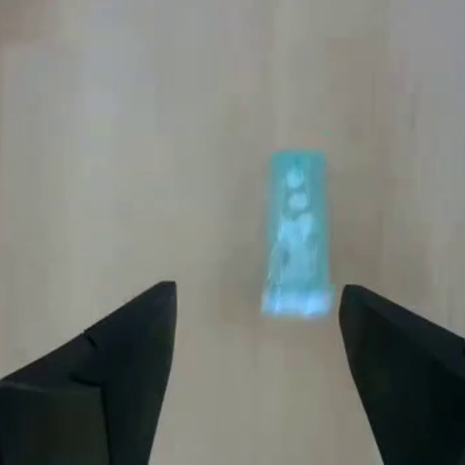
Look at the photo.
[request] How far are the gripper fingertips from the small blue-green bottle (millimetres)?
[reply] The gap is 75 mm.
